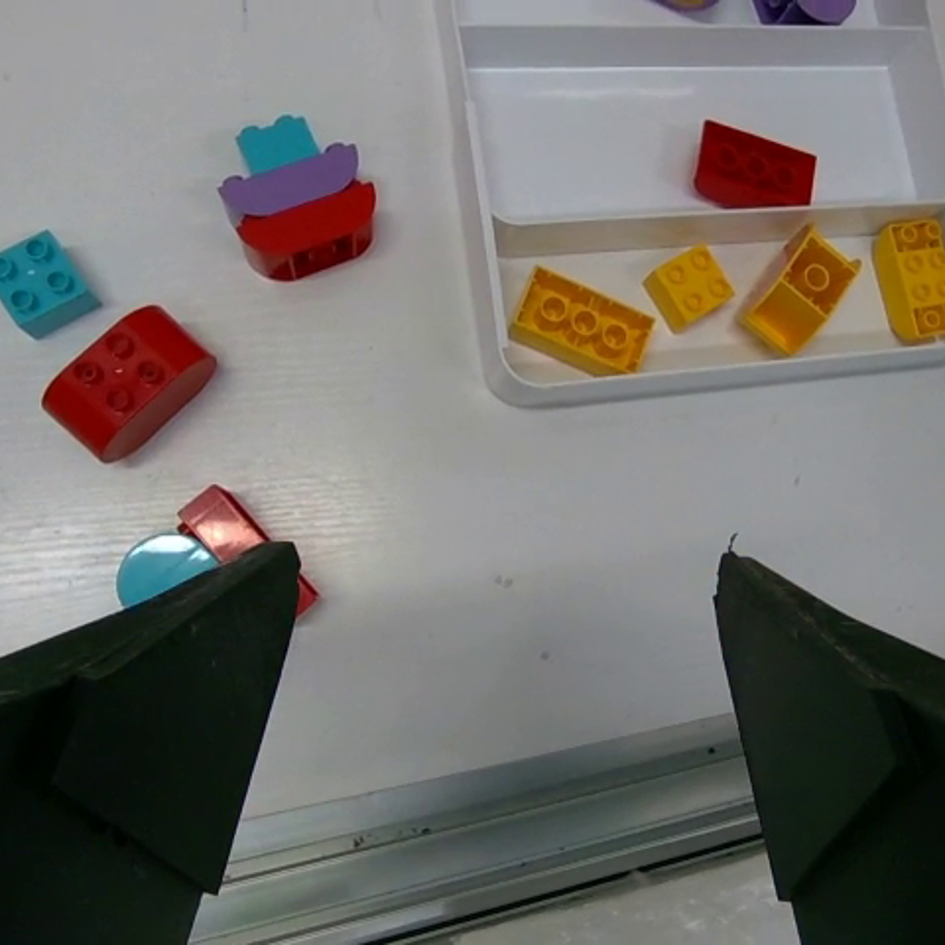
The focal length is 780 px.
[request] In a pixel editor, which arrow, left or right, would you hold to drag a marker placed on the yellow lego @ (569, 323) over to the purple lego @ (290, 186)?
[reply] left
[request] A tray lid slides in from the camera's right side. Which is hidden first: the purple lego @ (290, 186) or the yellow lego @ (569, 323)?
[reply] the yellow lego
